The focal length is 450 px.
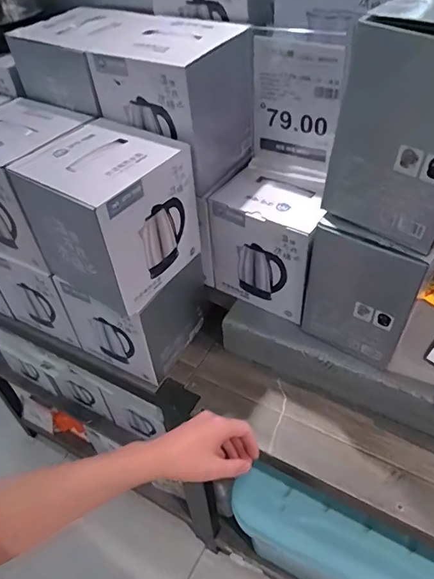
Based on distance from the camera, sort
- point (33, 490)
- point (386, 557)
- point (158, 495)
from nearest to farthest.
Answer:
point (33, 490) → point (386, 557) → point (158, 495)

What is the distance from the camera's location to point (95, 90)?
68.7 centimetres

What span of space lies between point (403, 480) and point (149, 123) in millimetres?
674

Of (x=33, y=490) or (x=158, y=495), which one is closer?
(x=33, y=490)

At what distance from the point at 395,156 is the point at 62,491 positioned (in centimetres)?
50.2

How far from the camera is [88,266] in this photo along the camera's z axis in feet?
2.143

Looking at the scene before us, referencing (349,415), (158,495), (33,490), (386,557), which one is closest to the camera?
(33,490)

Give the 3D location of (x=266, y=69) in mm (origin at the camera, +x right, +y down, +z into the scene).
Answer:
(76, -337, 677)

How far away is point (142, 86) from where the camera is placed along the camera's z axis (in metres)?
0.637

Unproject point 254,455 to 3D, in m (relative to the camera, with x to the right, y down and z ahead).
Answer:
(0.050, 0.219, 0.592)

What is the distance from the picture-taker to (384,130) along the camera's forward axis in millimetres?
491

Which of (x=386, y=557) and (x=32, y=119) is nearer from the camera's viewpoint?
(x=32, y=119)

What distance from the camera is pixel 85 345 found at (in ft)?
2.854

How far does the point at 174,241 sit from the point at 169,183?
0.102 m

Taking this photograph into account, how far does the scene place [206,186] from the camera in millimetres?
728

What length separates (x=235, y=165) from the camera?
0.780 meters

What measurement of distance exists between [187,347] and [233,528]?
0.688m

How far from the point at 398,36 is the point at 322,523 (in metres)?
0.891

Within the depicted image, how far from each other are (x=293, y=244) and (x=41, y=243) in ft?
1.288

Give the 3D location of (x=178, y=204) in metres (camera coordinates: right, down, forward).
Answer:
(-0.059, -0.129, 0.674)

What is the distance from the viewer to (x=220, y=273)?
32.85 inches

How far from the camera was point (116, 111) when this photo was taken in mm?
685

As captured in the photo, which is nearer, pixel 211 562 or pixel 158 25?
pixel 158 25
